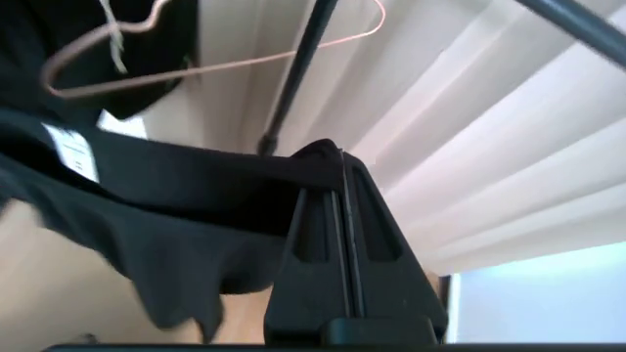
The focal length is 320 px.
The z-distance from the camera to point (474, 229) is 1048 mm.
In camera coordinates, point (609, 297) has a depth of 846 mm.
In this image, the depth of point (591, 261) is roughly 922 mm.
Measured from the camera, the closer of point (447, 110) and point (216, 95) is point (447, 110).
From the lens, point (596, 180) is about 704 mm away.
